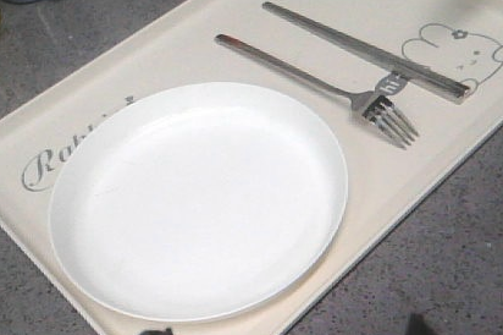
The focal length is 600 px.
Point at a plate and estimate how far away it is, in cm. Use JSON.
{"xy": [198, 202], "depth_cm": 38.0}
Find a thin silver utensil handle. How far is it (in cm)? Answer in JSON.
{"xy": [445, 86], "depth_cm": 42.0}
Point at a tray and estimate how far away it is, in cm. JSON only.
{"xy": [451, 25], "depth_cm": 46.0}
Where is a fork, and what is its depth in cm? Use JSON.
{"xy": [371, 106], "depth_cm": 39.7}
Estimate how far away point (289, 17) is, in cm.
48.2
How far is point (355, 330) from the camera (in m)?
0.325
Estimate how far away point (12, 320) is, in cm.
35.0
